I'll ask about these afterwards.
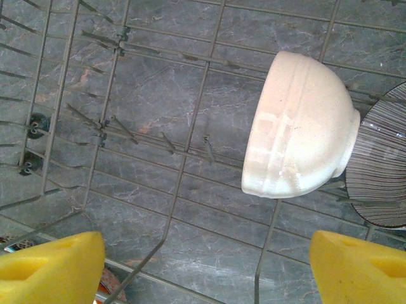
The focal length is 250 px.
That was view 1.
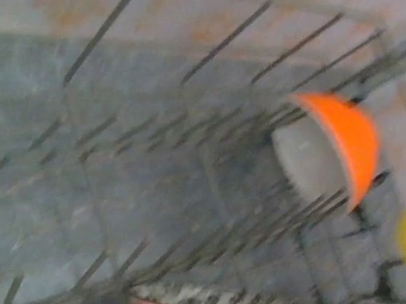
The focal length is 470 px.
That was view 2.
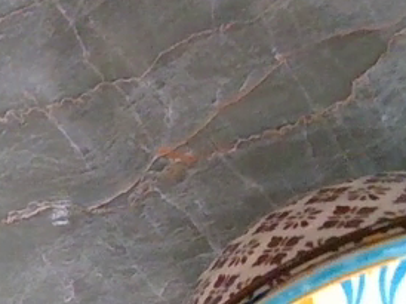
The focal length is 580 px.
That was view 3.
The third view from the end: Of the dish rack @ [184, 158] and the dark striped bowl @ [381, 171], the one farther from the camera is the dish rack.
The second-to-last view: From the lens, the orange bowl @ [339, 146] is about 35.6 centimeters away.
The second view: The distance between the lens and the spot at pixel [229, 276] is 43.5 centimeters.
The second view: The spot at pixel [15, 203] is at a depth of 35.5 centimeters.
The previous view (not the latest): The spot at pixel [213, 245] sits 43.8 centimeters from the camera.
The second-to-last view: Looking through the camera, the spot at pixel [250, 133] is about 52.3 centimeters away.
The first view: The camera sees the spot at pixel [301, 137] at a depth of 14.6 centimeters.
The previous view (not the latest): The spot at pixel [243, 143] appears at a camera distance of 51.2 centimeters.
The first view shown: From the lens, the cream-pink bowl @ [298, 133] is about 14.6 centimeters away.
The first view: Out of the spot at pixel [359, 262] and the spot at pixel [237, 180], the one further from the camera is the spot at pixel [237, 180].
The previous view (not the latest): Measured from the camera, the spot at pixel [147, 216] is 41.2 centimeters away.
